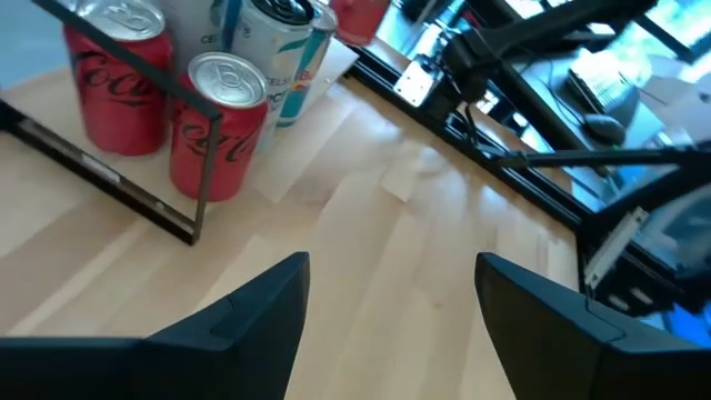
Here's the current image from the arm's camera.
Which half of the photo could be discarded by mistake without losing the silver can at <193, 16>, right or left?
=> Right.
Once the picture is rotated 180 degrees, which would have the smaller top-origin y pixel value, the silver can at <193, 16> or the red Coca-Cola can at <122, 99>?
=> The red Coca-Cola can.
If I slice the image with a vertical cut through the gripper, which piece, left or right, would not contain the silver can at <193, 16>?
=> Right.
